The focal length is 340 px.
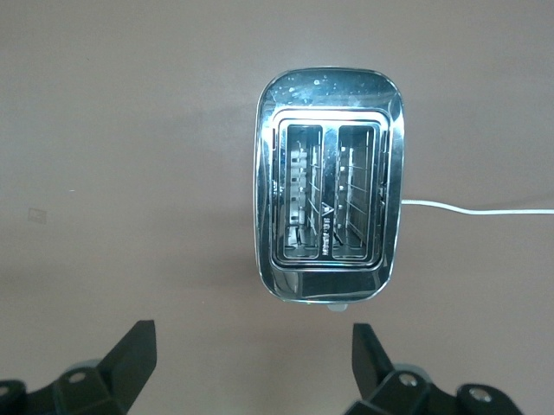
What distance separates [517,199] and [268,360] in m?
0.487

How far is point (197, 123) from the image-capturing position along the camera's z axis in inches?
20.23

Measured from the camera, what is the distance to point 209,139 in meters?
0.518

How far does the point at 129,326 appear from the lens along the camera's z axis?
57.0 cm

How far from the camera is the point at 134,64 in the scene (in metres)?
0.500

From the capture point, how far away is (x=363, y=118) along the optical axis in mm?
333

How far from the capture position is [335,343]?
1.879 ft

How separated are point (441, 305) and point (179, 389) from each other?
0.477m

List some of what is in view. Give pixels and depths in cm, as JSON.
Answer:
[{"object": "chrome-topped toaster", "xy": [330, 203], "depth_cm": 35.0}]

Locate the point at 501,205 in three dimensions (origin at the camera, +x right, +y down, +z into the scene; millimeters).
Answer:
(355, -6, 529)

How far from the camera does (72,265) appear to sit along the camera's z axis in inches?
21.77

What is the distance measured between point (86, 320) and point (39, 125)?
32.8cm

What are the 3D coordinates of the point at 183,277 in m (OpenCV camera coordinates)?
(-0.159, 0.115, 0.555)

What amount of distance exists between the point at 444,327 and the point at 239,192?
0.414 metres

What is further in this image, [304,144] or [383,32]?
[383,32]

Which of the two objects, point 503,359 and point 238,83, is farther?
point 503,359

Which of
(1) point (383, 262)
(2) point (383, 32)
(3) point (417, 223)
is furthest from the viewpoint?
(3) point (417, 223)

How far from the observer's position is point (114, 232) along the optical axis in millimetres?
543
